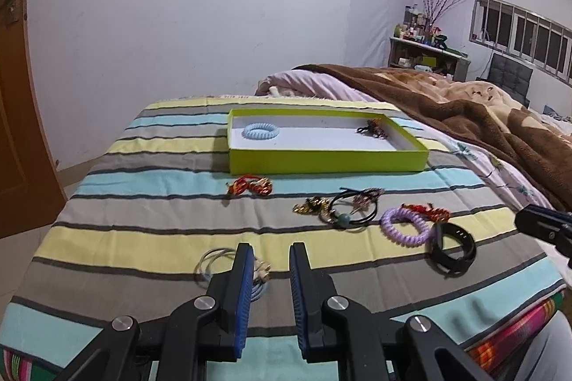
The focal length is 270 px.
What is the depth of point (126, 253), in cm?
20.8
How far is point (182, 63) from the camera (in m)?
1.256
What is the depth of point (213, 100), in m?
0.567
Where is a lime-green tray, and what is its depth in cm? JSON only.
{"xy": [328, 160], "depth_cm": 32.4}
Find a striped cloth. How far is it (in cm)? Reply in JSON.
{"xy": [136, 238], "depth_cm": 22.4}
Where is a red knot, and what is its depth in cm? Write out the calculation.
Pixel: (249, 185)
Edge pixels: (229, 185), (272, 186)
Apparent size = √((272 - 229)² + (186 - 185)²) = 43 px
Physical size ≈ 4.8 cm
Distance from the camera = focal length · physical size / apparent size = 270 · 4.8 / 43 = 30.1 cm
